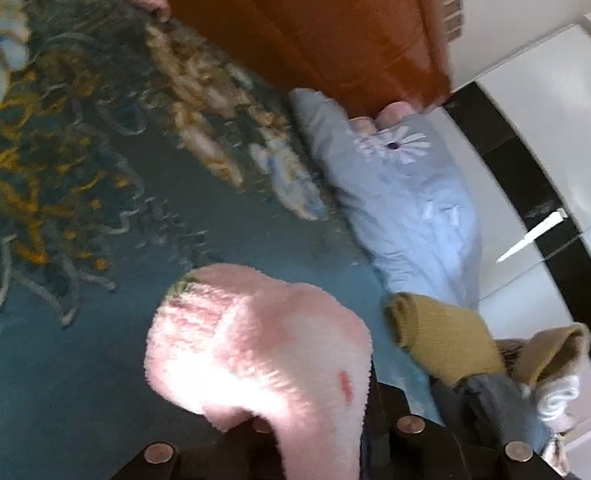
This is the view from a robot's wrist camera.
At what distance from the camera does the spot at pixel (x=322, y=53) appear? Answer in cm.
approximately 83.9cm

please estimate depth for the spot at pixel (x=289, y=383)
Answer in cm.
approximately 8.0cm

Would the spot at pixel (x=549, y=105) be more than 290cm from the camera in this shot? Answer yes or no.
no

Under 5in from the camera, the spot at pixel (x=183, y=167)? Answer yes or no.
no

